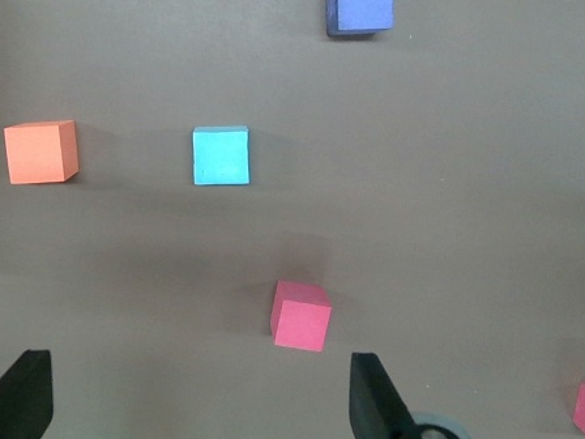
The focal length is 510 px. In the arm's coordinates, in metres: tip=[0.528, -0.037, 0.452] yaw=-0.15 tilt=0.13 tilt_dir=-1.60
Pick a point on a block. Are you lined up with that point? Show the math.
Block: pixel (41, 148)
Where the gripper would land: (220, 151)
Error right in the picture ≈ -0.195 m
Error up in the picture ≈ 0.009 m
Picture right, in the arm's axes = (cos(yaw), sin(yaw)) = (cos(-0.15), sin(-0.15)) = (0.989, -0.149)
Picture up, in the arm's axes = (-sin(yaw), cos(yaw)) = (0.149, 0.989)
Move = error right × picture right + error up × picture up = -0.195 × (0.989, -0.149) + 0.009 × (0.149, 0.989) = (-0.192, 0.038) m
New position = tip + move = (0.528, -0.037) + (-0.192, 0.038) = (0.336, 0.001) m
Distance to move = √((-0.192)² + 0.038²) = 0.196 m
Lined up (within 0.02 m)? 0.196 ≥ 0.02, so no
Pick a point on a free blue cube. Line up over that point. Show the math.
Free blue cube: pixel (221, 146)
Where the gripper would land: (220, 151)
Error right in the picture ≈ 0.001 m
Error up in the picture ≈ 0.006 m
Picture right, in the arm's axes = (cos(yaw), sin(yaw)) = (cos(-0.15), sin(-0.15)) = (0.989, -0.149)
Picture up, in the arm's axes = (-sin(yaw), cos(yaw)) = (0.149, 0.989)
Move = error right × picture right + error up × picture up = 0.001 × (0.989, -0.149) + 0.006 × (0.149, 0.989) = (0.002, 0.006) m
New position = tip + move = (0.528, -0.037) + (0.002, 0.006) = (0.530, -0.031) m
Distance to move = √(0.002² + 0.006²) = 0.006 m
Lined up to begin with (within 0.02 m)? 0.006 < 0.02, so yes
